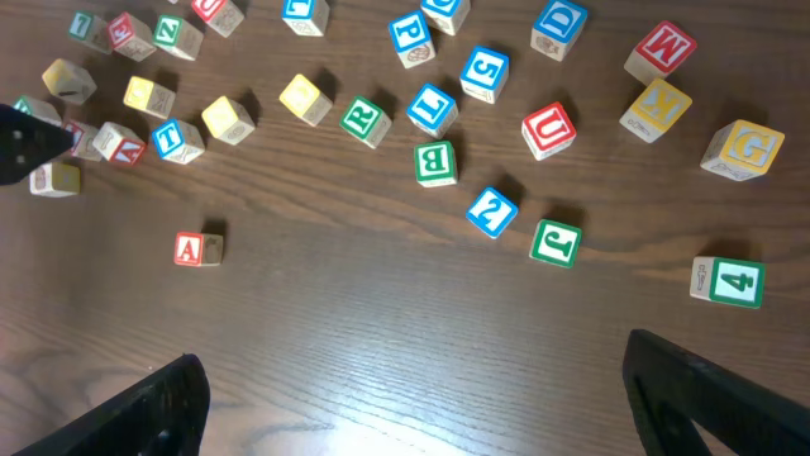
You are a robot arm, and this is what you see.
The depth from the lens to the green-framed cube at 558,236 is 30.2 cm.
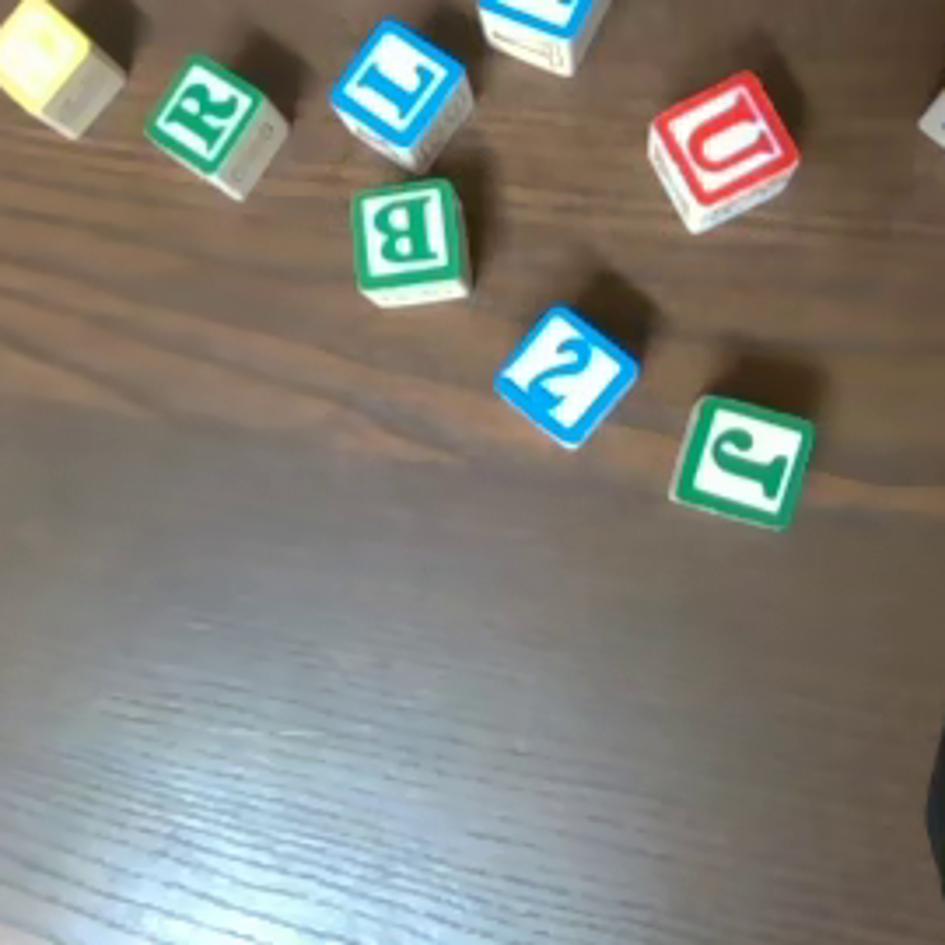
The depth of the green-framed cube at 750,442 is 30.2 cm.
